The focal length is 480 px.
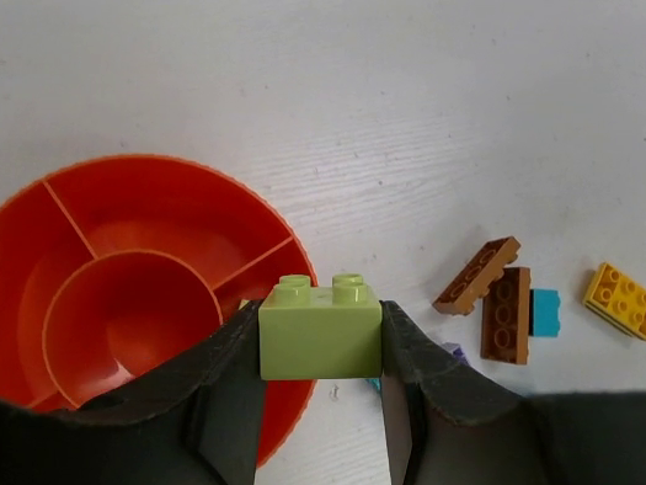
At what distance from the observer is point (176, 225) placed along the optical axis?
0.888ft

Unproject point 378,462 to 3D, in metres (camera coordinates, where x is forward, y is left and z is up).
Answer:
(0.304, -0.036, -0.142)

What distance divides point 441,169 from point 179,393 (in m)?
0.29

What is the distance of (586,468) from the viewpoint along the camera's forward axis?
30 millimetres

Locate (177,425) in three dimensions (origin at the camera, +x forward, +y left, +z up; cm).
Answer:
(6.6, 2.0, -2.5)

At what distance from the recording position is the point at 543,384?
337 mm

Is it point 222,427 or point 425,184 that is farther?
point 425,184

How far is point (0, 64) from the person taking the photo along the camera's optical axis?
0.28 m

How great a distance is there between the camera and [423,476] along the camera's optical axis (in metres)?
0.06

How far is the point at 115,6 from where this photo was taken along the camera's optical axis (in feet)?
1.00

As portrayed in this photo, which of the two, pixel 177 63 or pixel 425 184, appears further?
pixel 425 184

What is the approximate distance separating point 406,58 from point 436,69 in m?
0.02

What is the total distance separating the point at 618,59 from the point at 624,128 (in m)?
0.06

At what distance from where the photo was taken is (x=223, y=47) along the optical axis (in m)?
0.32

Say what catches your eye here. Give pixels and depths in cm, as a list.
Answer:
- pale yellow-green brick [320, 326]: 11.9 cm
- hub [128, 313]: 26.1 cm

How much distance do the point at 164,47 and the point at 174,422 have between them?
0.965 ft

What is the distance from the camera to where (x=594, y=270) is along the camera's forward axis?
1.175 ft

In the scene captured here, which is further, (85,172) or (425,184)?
(425,184)
